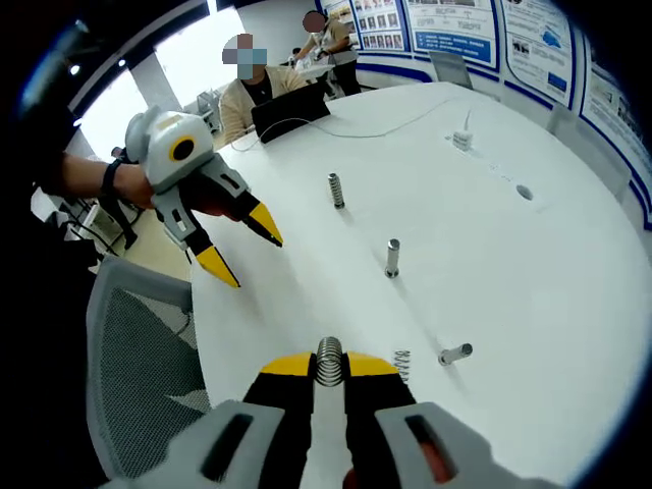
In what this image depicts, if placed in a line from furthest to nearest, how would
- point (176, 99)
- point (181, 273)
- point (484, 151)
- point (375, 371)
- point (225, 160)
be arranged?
point (176, 99)
point (181, 273)
point (225, 160)
point (484, 151)
point (375, 371)

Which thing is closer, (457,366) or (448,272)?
(457,366)

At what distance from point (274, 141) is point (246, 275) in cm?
42.0

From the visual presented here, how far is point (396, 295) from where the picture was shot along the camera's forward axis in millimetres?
228

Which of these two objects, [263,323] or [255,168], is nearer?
[263,323]

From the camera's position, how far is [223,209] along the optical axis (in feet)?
0.727

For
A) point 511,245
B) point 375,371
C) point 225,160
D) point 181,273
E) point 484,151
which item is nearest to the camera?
point 375,371

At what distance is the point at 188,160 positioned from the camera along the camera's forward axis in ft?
0.505

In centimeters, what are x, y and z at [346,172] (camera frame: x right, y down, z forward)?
(3.0, -14.4, 36.8)

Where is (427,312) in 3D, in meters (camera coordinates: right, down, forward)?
(0.105, 0.065, 0.209)

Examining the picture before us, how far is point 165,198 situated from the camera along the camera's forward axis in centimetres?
16.1

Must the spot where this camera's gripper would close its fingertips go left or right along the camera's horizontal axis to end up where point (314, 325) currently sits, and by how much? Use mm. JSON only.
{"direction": "left", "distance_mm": 22}

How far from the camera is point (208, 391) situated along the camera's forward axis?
0.198 m

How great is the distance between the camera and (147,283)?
23.6 cm

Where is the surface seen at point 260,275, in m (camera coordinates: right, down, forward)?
(-0.096, 0.031, 0.281)

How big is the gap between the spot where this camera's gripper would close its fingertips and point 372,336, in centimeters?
9.6

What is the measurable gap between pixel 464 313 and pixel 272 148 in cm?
54.6

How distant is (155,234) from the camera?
188.7 cm

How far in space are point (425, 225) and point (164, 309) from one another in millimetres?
414

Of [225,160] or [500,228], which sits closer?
[500,228]

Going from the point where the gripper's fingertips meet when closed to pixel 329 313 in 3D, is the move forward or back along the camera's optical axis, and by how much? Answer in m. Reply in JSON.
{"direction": "forward", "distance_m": 0.108}

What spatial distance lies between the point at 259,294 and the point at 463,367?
25.7 centimetres

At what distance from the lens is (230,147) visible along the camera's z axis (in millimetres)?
600

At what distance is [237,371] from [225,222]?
0.266m

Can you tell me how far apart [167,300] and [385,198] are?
0.384m

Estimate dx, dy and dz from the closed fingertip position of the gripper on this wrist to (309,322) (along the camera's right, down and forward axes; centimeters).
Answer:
(-2.8, 1.7, 10.6)

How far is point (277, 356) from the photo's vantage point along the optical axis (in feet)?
0.706
